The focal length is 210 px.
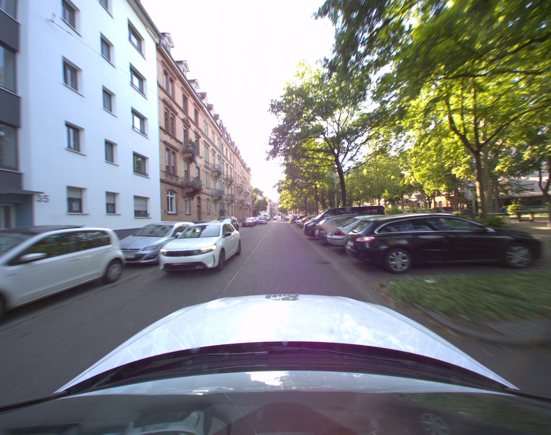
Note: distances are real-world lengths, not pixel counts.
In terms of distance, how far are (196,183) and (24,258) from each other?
65.3 feet

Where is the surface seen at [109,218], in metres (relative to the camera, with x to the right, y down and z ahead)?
(-9.75, 0.14, 11.86)

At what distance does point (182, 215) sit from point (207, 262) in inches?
682

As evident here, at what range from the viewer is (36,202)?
826 centimetres

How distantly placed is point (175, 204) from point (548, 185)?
52435 mm

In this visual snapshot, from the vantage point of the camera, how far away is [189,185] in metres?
23.0

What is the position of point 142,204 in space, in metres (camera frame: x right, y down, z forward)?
(-10.07, -0.84, 15.15)

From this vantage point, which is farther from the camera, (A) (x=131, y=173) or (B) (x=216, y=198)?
(B) (x=216, y=198)

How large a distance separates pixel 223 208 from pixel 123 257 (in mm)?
30441

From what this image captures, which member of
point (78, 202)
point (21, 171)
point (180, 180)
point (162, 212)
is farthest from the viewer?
point (180, 180)

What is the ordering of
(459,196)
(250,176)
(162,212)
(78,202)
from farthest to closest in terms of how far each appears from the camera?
(250,176) → (459,196) → (162,212) → (78,202)

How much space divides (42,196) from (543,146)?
4849cm

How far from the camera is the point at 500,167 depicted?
2953 cm

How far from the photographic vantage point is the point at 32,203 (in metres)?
8.25

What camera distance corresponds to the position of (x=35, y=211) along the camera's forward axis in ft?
27.1

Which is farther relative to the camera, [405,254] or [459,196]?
[459,196]

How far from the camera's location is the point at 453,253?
205 inches

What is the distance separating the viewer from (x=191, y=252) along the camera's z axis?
5715mm

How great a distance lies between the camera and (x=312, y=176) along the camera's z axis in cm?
2424

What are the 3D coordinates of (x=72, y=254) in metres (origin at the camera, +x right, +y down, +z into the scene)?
(-4.37, 0.80, 4.35)

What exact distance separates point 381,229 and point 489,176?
21598mm

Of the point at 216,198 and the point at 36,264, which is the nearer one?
the point at 36,264

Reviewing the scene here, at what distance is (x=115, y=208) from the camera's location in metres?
12.6
